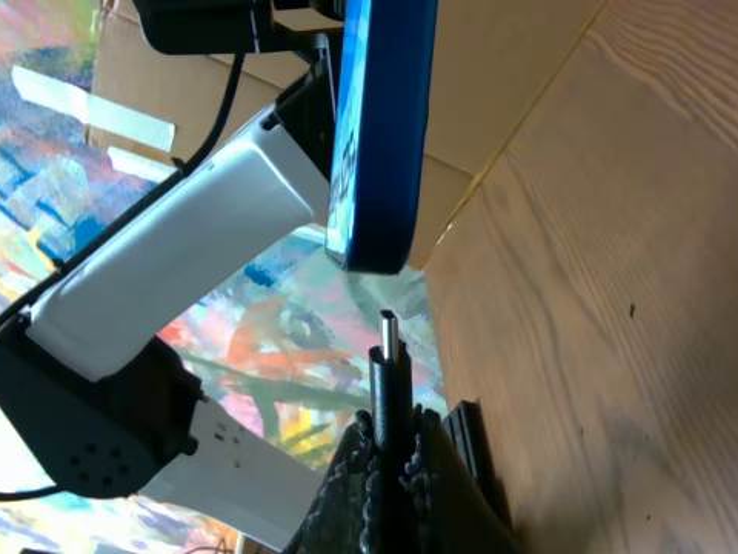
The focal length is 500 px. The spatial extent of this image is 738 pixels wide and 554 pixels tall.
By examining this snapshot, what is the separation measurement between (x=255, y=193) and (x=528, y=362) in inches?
16.41

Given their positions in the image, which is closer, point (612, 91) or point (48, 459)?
point (48, 459)

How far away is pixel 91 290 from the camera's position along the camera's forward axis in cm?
26.9

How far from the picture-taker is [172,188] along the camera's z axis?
26.6cm

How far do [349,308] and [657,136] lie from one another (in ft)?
2.265

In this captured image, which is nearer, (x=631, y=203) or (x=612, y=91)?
(x=631, y=203)

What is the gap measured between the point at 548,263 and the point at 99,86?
70.2 centimetres

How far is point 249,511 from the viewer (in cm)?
35.5

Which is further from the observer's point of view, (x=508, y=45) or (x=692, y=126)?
(x=508, y=45)

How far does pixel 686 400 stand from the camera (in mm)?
374

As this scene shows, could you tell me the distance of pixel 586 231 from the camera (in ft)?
1.798

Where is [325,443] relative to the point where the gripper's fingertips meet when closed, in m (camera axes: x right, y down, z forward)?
(-0.116, 0.404, 1.220)

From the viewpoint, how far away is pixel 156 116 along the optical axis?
0.778 m

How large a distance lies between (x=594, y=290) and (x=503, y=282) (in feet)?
0.563

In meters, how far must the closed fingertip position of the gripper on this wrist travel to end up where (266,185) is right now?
0.185

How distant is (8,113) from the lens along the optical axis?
78.8cm

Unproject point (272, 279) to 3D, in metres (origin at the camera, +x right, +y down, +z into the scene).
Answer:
(-0.195, 0.005, 1.024)

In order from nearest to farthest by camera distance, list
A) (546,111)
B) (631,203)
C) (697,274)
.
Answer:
1. (697,274)
2. (631,203)
3. (546,111)

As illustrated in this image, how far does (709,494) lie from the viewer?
1.105 ft

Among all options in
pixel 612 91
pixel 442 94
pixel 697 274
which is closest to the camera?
pixel 697 274

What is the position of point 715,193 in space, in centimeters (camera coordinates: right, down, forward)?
(29.4, -7.1, 41.2)

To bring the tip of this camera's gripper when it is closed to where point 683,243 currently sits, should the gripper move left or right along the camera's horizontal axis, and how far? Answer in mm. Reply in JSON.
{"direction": "right", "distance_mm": 271}

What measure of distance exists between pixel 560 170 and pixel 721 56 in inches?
8.33

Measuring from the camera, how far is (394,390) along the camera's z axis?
0.285 feet

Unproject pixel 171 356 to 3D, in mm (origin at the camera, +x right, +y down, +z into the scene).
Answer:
(-144, 58, 367)

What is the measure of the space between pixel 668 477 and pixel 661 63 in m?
0.422

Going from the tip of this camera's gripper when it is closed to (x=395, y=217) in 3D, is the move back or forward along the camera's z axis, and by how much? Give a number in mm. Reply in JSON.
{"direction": "back", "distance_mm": 39}
